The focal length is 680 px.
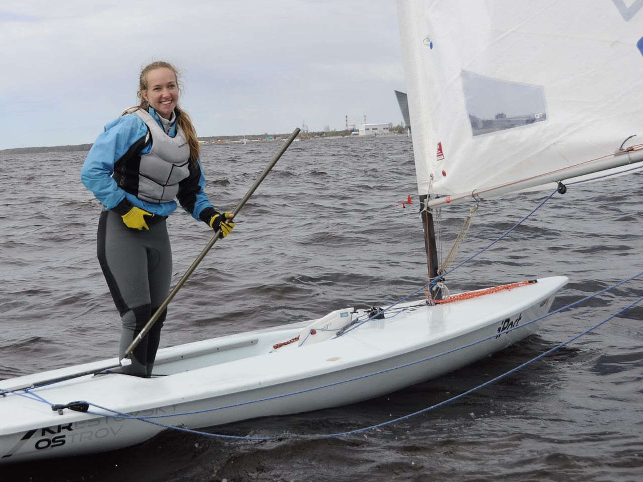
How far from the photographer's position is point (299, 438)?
375cm

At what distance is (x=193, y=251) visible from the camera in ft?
32.9

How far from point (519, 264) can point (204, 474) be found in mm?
5324

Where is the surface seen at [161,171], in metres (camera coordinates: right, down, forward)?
(-0.86, -0.37, 3.61)

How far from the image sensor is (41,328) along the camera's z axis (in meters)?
6.13

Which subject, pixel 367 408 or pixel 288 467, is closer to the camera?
pixel 288 467

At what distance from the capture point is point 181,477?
3339 millimetres

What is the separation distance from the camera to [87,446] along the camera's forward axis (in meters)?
3.39

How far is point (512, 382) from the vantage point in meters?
4.55

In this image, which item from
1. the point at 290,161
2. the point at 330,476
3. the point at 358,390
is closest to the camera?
the point at 330,476

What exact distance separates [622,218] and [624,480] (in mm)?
7810

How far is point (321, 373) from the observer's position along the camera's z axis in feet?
12.8

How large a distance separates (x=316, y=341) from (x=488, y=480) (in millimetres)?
1530

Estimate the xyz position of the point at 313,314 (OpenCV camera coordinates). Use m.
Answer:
(-0.07, 0.67, 6.26)

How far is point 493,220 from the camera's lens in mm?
11192

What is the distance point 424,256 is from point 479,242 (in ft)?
3.42

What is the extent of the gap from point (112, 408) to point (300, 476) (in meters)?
0.99

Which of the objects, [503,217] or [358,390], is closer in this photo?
[358,390]

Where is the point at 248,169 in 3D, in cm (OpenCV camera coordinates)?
(-337, -331, 3120)

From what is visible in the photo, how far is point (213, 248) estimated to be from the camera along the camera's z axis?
10.4 metres

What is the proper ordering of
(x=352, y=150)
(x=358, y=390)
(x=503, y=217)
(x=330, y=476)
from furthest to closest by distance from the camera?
(x=352, y=150) > (x=503, y=217) > (x=358, y=390) > (x=330, y=476)

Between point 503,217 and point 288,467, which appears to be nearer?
point 288,467

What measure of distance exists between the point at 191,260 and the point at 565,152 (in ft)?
20.8
